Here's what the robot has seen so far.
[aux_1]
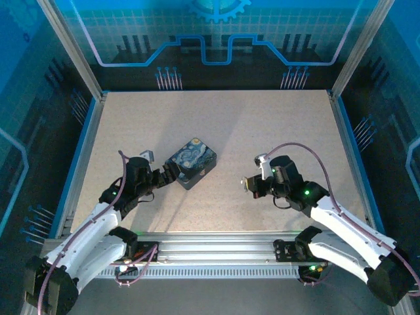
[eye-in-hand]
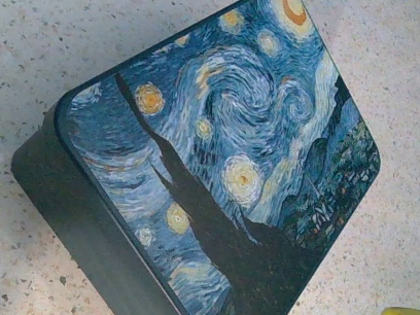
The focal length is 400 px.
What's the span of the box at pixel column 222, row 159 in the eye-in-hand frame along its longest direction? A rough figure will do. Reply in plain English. About 7 in.
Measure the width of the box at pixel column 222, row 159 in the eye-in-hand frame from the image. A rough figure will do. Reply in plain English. It measures about 5 in.
